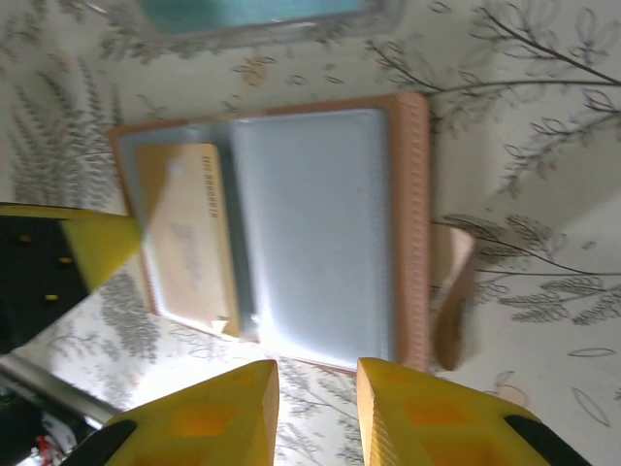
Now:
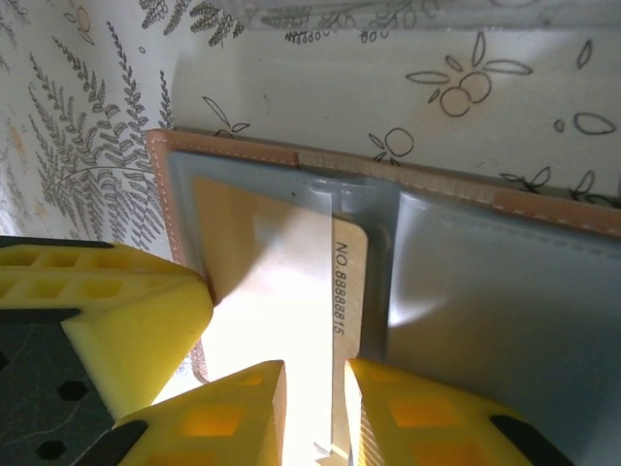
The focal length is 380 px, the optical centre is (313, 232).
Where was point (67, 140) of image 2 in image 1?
[40, 143]
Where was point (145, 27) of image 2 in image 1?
[102, 58]
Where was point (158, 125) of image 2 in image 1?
[112, 119]
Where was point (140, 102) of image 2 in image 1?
[100, 105]
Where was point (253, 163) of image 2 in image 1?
[166, 126]
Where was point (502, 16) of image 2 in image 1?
[261, 39]
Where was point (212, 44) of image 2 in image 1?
[143, 64]
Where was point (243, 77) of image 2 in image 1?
[160, 80]
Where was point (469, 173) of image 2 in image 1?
[264, 111]
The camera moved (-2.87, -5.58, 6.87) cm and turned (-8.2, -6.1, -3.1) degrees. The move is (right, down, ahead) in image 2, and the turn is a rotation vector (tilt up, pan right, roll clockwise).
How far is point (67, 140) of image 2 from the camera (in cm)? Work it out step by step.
Same point in image 1: (40, 143)
Lens distortion: small
Without the rotation = (40, 143) rotated by (8.2, 6.1, 3.1) degrees = (93, 78)
Parallax in y = 78 - 140 = -62 px
Pixels from centre = 78 - 232 = -154 px
Depth = (focal length * move down - pixels from centre * move ahead) / parallax = (380 * (-5.58) - (-154) * 6.87) / (-62) = (-2120.4 - (-1057.98)) / (-62) = -1062.42 / (-62) = 17.1 cm
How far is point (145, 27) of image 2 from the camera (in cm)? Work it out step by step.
Same point in image 1: (102, 58)
Lens distortion: small
Without the rotation = (102, 58) rotated by (8.2, 6.1, 3.1) degrees = (149, -12)
Parallax in y = -12 - 27 = -39 px
Pixels from centre = -12 - 232 = -244 px
Depth = (focal length * move down - pixels from centre * move ahead) / parallax = (380 * (-5.58) - (-244) * 6.87) / (-39) = (-2120.4 - (-1676.28)) / (-39) = -444.12 / (-39) = 11.4 cm
